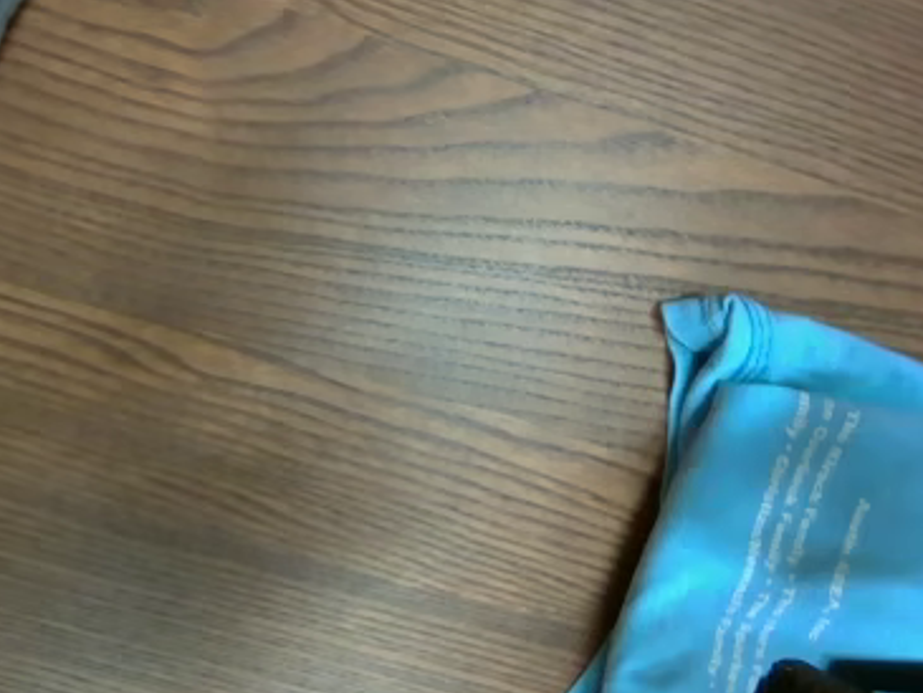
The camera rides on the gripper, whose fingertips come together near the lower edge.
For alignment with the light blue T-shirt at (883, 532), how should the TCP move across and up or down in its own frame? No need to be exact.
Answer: right 0.19 m, down 0.10 m
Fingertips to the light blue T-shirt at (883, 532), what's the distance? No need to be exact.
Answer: 0.28 m
